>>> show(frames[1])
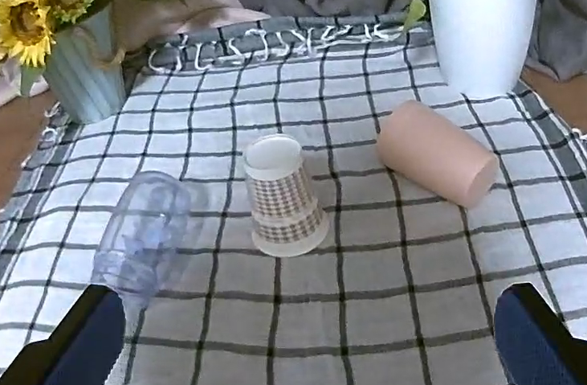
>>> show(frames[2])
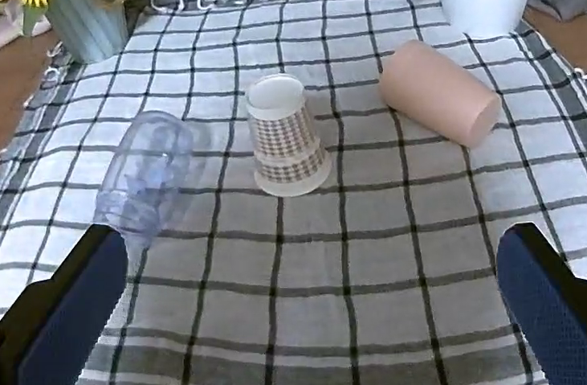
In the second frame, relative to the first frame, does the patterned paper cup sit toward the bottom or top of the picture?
Top

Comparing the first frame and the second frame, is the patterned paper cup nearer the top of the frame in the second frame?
Yes

